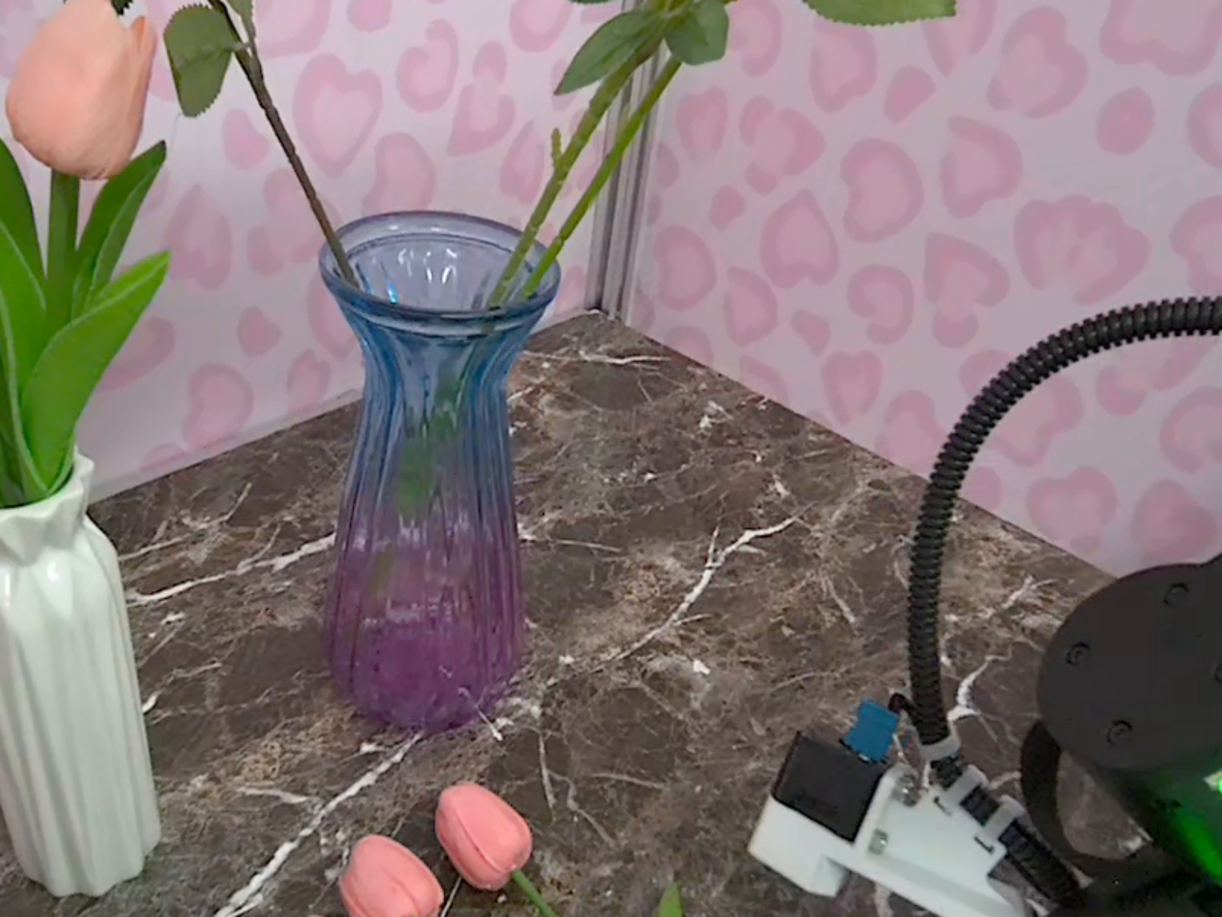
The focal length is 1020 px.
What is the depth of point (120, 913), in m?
0.43
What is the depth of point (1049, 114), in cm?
68.8
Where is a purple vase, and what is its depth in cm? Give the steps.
Location: (427, 574)
Edges: (436, 213), (440, 727)
Apparent size = √((440 - 436)² + (727 - 213)²) = 514 px
Real size ≈ 23.3 cm
Depth = focal length · real size / apparent size = 1020 · 23.3 / 514 = 46.2 cm
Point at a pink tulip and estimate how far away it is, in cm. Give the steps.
Location: (82, 73)
Edges: (19, 67), (147, 93)
Apparent size = √((147 - 19)² + (93 - 67)²) = 131 px
Real size ≈ 3.2 cm
Depth = focal length · real size / apparent size = 1020 · 3.2 / 131 = 24.9 cm
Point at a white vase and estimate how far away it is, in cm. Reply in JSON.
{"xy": [32, 593], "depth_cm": 35.1}
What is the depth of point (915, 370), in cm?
81.8
